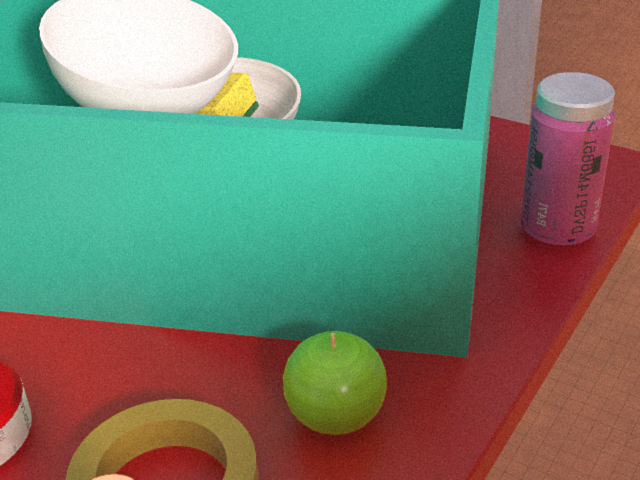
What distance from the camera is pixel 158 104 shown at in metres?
0.663

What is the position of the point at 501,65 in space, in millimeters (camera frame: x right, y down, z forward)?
(377, -363, 1973)

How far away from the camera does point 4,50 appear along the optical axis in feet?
2.511

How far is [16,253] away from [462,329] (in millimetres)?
317

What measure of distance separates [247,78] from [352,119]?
15.5 centimetres

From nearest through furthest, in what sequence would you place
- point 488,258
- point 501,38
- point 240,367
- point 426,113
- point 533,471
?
point 240,367, point 488,258, point 426,113, point 533,471, point 501,38

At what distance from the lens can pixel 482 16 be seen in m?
0.699

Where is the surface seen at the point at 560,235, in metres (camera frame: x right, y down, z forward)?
(0.187, -0.003, 0.737)

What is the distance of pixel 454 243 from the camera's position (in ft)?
1.961

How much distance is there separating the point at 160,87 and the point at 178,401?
0.910 feet

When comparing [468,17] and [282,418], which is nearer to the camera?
[282,418]

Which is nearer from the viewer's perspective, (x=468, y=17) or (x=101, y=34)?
(x=101, y=34)

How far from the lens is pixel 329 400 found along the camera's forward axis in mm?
563

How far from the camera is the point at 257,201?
1.994 feet

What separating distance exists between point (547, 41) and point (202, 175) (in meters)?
2.195

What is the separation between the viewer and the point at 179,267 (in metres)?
0.653

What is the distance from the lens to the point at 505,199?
80.7 cm

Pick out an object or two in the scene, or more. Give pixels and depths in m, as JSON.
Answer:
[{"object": "bowl", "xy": [138, 53], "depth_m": 0.767}]
